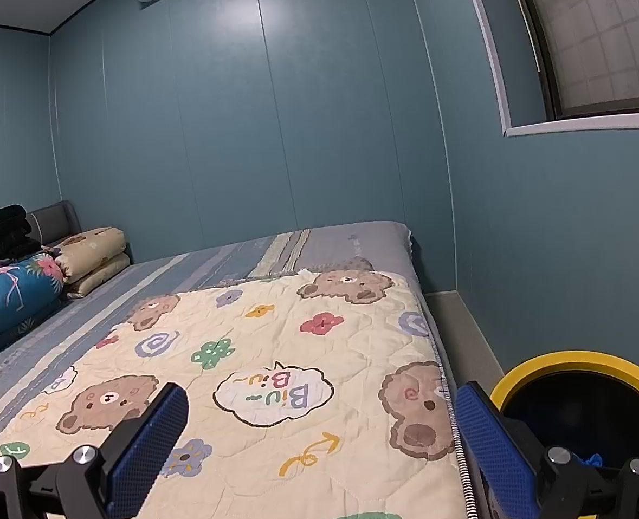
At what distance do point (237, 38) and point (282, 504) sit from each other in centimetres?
209.1

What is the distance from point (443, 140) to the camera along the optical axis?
162.0 cm

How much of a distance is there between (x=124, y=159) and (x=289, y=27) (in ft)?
4.397

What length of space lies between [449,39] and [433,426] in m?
1.447

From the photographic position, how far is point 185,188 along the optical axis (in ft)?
6.239

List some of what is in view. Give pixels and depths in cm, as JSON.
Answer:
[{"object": "narrow floor strip", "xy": [462, 317], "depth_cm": 155.3}]

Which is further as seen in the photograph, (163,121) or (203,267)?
(163,121)

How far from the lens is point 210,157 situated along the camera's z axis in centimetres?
182.9

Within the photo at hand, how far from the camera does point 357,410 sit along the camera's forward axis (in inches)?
15.64

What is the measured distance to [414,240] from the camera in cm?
180.7

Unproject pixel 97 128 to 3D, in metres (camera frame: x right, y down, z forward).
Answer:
(-1.572, -0.976, 1.855)

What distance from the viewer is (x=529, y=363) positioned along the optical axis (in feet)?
1.176

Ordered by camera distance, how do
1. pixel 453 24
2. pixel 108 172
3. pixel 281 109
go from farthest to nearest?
pixel 108 172, pixel 281 109, pixel 453 24

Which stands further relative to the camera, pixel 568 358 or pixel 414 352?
pixel 414 352

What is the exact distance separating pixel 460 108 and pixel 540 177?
2.326 feet

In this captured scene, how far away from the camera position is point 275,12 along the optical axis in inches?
60.08

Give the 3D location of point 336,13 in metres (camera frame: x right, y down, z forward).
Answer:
(0.091, -1.386, 1.488)

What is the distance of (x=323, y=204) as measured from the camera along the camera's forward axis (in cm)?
182.6
